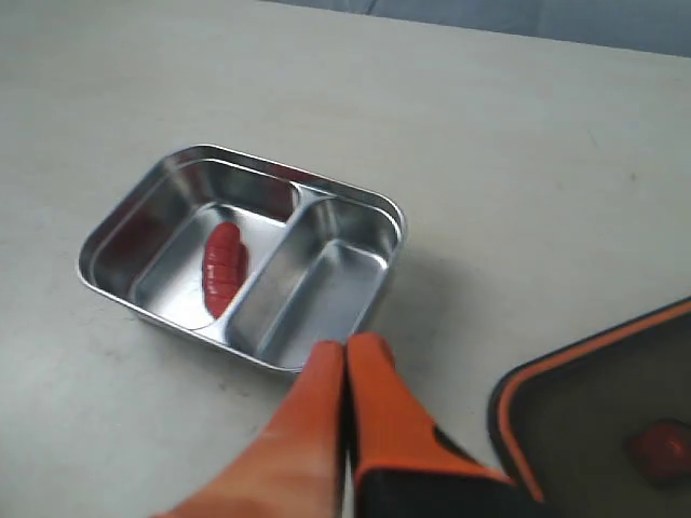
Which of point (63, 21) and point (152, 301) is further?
point (63, 21)

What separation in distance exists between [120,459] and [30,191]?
0.973 feet

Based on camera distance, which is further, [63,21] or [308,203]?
[63,21]

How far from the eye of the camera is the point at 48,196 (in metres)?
0.512

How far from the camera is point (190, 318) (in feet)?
1.339

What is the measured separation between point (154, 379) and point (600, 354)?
310 millimetres

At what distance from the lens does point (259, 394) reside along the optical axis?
369mm

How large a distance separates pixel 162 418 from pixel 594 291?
32.1 cm

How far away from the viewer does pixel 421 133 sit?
51.9 cm

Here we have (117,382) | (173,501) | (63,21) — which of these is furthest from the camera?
(63,21)

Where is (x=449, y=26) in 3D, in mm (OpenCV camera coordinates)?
(124, -245, 628)

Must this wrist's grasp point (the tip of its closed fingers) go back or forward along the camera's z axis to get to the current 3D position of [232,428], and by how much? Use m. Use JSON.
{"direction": "forward", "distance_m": 0.236}

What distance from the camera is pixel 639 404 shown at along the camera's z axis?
0.340 m

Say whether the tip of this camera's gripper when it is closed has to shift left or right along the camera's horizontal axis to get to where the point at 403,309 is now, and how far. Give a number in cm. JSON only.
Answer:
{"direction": "right", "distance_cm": 4.5}

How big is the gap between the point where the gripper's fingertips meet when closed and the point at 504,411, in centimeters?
24.7

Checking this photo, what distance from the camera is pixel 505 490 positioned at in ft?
0.208

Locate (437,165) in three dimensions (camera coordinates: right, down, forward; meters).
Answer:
(0.086, -0.065, 0.491)

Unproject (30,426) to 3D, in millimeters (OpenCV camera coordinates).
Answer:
(-216, 132, 371)

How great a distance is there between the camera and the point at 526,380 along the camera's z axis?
13.69 inches

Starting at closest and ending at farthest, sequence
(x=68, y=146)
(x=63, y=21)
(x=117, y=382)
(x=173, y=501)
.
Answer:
(x=173, y=501) < (x=117, y=382) < (x=68, y=146) < (x=63, y=21)

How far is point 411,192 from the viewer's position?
1.551 ft

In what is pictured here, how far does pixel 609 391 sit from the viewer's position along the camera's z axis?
13.69 inches

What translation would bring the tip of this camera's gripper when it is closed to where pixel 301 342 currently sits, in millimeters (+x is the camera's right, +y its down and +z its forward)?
(-31, 47, 272)

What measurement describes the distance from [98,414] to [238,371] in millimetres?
98

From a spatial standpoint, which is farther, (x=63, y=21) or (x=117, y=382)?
(x=63, y=21)

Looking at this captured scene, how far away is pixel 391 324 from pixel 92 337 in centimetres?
22.8

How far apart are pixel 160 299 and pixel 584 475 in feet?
1.051
